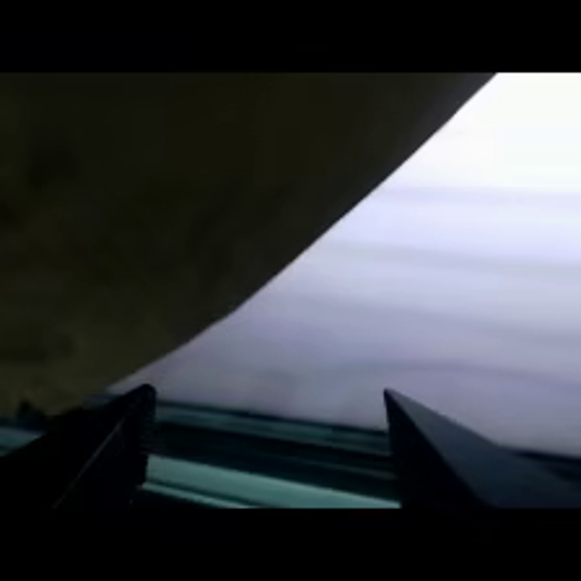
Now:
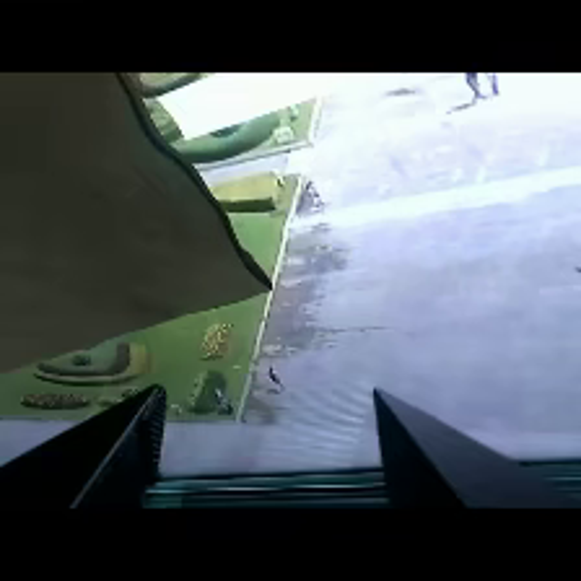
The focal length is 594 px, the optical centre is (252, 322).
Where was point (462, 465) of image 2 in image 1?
on the gripper
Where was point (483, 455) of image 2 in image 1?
on the gripper
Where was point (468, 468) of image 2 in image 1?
on the gripper
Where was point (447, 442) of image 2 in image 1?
on the gripper
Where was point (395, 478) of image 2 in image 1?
on the gripper
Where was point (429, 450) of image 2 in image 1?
on the gripper
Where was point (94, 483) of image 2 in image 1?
on the gripper
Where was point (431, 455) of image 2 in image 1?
on the gripper
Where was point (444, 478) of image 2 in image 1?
on the gripper
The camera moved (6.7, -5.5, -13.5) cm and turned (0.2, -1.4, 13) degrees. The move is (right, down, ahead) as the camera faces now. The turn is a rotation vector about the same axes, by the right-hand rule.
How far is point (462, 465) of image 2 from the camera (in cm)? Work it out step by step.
Same point in image 1: it moves with the camera, so can't triangulate
Depth ≈ 11.6 cm
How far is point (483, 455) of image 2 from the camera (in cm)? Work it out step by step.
Same point in image 1: it moves with the camera, so can't triangulate
Depth ≈ 11.9 cm
